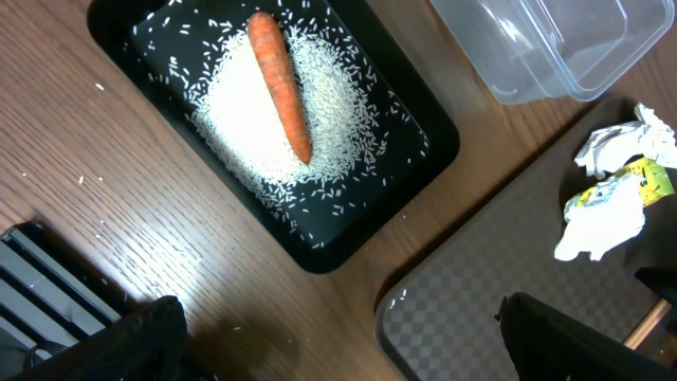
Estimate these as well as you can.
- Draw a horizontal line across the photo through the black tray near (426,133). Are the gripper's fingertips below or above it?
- Below.
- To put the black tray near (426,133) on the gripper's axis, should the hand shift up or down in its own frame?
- Down.
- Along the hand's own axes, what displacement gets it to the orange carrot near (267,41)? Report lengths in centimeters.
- 6.1 centimeters to the left, 5.9 centimeters up, 23.4 centimeters forward.
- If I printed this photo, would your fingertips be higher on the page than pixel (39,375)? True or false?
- True.
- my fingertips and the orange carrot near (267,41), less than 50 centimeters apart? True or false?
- True.
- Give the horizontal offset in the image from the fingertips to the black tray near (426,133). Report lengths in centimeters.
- 8.5 centimeters to the right.
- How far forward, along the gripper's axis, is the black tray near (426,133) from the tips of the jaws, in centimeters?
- 26.2 centimeters.
